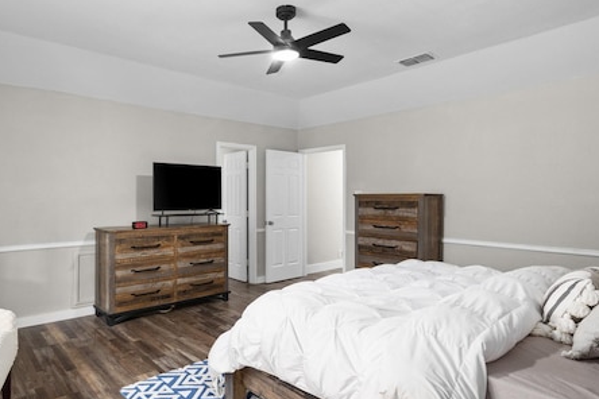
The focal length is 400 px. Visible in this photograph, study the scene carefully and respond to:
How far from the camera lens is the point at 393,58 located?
4.39 meters

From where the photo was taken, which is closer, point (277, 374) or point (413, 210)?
point (277, 374)

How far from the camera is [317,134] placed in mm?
6084

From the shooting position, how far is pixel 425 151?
4.84 metres

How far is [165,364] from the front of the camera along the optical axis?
9.70 ft

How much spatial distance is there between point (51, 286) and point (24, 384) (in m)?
1.53

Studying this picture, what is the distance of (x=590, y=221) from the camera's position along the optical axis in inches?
146

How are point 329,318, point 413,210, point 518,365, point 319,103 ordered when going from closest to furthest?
point 518,365, point 329,318, point 413,210, point 319,103

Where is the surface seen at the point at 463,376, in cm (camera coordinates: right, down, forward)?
(62, 68, 154)

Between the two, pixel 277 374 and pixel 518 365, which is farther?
pixel 277 374

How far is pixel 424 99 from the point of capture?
4.81m

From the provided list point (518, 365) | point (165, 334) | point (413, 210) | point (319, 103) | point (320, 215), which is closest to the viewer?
point (518, 365)

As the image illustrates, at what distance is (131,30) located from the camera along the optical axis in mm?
3546

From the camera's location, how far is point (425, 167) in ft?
15.9

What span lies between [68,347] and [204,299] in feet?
5.47

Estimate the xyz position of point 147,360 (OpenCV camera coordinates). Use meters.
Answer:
(-1.21, 1.28, 3.02)

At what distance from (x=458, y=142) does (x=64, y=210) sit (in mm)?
4286

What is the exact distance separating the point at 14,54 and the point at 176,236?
230cm

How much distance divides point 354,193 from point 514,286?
11.2 feet

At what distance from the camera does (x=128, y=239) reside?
12.9 feet

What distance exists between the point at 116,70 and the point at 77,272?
2.22 m

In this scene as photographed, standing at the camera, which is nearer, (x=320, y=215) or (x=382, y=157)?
(x=382, y=157)

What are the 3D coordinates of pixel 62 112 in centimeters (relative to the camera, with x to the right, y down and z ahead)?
(-243, -89, 394)
